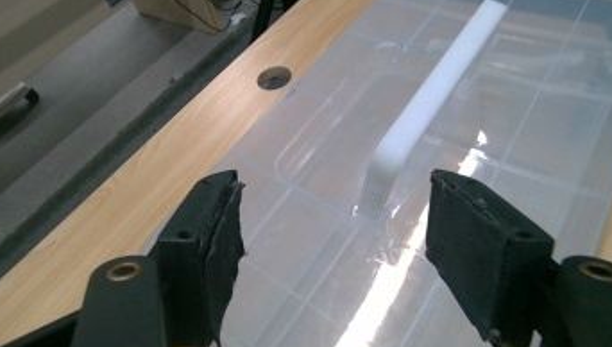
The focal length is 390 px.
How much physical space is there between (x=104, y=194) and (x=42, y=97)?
1574mm

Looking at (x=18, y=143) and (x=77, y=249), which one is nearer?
(x=77, y=249)

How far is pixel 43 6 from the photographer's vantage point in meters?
1.18

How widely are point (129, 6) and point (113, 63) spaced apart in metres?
0.51

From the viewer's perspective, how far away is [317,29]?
0.59 meters

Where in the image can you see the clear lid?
[541,131]

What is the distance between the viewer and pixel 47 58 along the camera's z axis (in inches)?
48.71

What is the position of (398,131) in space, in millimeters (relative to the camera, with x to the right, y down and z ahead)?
(36, -16, 154)

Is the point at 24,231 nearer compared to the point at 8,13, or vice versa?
the point at 8,13

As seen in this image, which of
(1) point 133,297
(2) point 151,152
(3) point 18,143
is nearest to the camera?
(1) point 133,297

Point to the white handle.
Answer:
[442,97]

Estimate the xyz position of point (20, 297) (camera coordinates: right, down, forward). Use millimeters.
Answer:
(-303, 132, 398)

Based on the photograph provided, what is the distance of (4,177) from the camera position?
1.42 m

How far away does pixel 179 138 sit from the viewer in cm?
50.1

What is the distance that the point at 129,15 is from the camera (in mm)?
1993

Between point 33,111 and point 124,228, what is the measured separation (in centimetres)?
158.4

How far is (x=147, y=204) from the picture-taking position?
1.459ft

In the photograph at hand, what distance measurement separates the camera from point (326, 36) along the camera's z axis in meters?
0.58

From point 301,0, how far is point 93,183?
1046 millimetres
